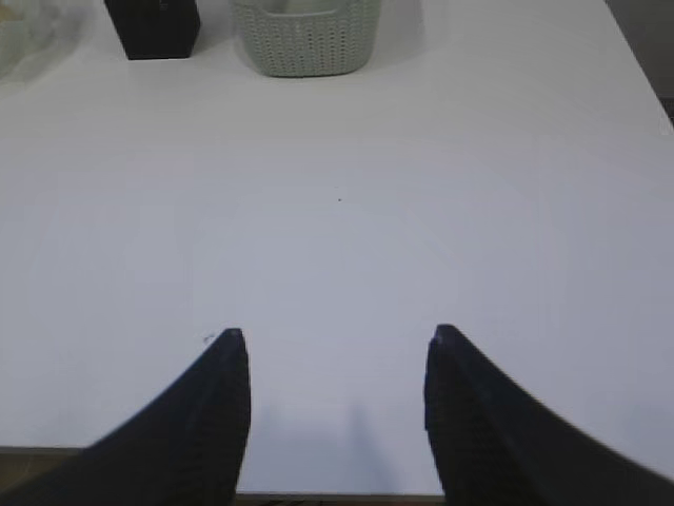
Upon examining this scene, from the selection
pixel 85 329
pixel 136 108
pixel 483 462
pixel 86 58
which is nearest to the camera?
pixel 483 462

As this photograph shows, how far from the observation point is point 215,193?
45.0 centimetres

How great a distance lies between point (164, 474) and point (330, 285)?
1.047 feet

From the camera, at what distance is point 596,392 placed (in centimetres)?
32.5

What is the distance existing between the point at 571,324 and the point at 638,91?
10.76 inches

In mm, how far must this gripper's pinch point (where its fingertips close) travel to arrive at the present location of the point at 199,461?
46

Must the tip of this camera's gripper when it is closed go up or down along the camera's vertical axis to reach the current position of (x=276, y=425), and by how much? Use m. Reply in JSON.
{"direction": "down", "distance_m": 0.095}

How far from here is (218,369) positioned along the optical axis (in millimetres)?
95

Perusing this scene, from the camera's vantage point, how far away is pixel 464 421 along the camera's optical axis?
0.091 m

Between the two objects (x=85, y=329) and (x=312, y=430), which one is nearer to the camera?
(x=312, y=430)

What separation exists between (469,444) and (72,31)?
2.299 ft

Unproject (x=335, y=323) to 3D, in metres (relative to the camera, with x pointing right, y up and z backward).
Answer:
(-0.003, -0.064, -0.365)

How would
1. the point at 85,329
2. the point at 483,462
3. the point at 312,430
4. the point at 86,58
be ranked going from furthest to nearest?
1. the point at 86,58
2. the point at 85,329
3. the point at 312,430
4. the point at 483,462

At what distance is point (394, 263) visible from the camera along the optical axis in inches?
15.47

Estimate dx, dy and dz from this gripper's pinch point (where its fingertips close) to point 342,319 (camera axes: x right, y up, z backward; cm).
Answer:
(0.4, -3.6, -24.5)

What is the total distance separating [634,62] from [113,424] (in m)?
0.561

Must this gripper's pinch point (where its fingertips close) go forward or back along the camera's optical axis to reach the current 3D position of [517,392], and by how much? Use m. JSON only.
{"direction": "back", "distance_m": 0.034}

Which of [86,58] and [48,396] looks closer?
[48,396]

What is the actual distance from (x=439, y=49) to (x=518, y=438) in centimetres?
54.2

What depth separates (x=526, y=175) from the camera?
0.440 metres

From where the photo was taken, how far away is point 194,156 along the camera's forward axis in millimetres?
480

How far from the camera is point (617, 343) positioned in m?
0.344

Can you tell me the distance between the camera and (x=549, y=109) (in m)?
0.489

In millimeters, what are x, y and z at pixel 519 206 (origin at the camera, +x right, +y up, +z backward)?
(146, 22, -420)

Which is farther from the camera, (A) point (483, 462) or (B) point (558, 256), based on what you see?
(B) point (558, 256)

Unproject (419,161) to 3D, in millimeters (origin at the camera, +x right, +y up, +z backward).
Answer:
(71, 63, -458)

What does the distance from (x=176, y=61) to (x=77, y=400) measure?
0.381 m
